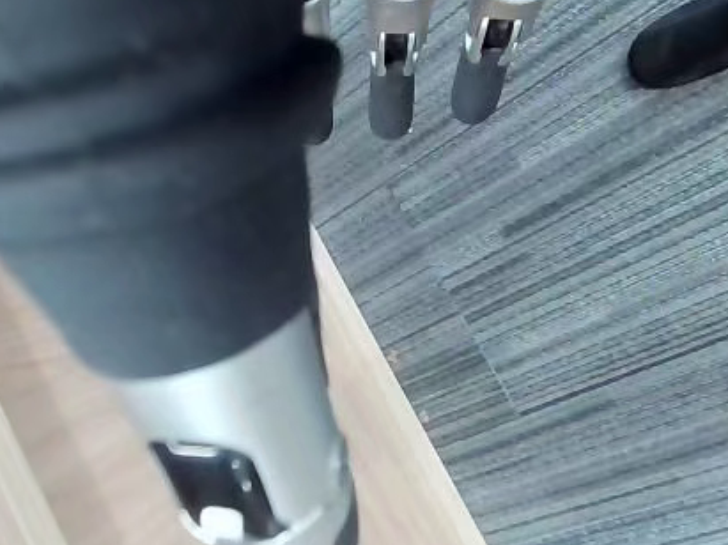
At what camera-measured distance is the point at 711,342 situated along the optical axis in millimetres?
570

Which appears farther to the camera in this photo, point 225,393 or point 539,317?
point 539,317

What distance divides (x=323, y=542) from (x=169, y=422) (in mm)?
25

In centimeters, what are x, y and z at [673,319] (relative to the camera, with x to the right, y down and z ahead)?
(31.8, 4.8, 57.8)

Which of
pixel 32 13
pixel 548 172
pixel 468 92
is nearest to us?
pixel 32 13

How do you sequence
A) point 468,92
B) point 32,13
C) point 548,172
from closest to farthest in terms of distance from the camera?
point 32,13, point 468,92, point 548,172

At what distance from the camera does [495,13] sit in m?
0.127

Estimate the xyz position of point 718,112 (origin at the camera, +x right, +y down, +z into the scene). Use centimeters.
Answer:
(33.7, -15.4, 53.0)

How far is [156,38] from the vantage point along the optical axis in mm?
36

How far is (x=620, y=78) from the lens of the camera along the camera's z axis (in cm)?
55.4

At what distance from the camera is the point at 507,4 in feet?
0.405

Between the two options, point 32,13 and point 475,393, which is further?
point 475,393

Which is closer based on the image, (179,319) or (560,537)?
(179,319)

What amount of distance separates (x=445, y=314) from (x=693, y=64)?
35.6 centimetres

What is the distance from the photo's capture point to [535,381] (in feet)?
2.109

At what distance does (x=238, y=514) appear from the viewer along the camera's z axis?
0.055m

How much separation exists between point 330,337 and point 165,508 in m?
0.352

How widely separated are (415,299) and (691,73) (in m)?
0.367

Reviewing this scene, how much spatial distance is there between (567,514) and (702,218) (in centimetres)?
36.5

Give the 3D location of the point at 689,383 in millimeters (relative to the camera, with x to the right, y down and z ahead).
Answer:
(336, 114, 584)

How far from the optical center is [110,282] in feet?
0.140

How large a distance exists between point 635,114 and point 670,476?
387 millimetres

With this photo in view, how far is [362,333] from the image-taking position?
0.695 metres
